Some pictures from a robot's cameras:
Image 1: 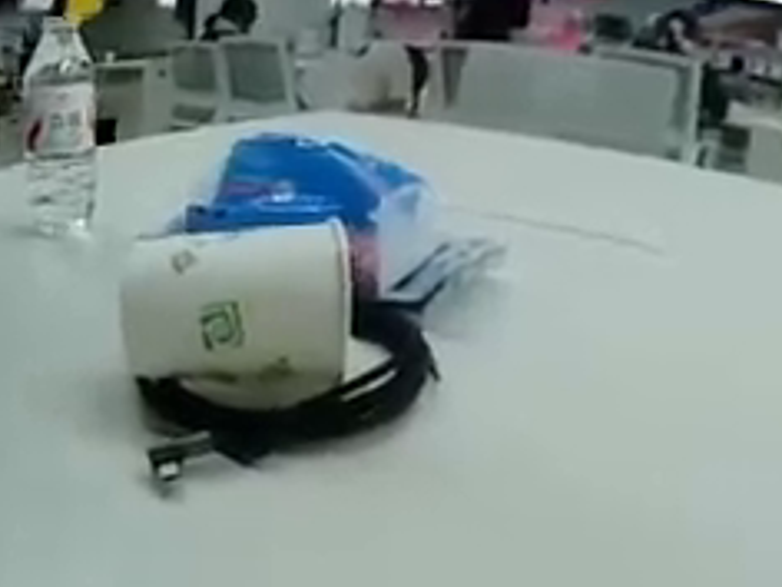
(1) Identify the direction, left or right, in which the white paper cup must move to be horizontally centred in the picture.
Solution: right
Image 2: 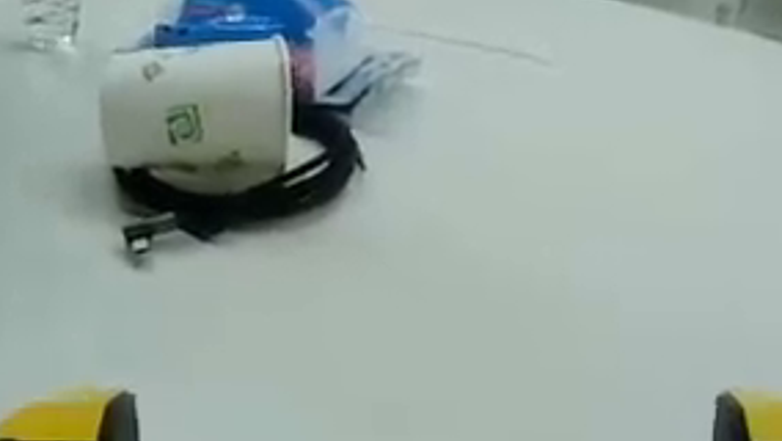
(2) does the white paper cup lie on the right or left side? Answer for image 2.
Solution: left
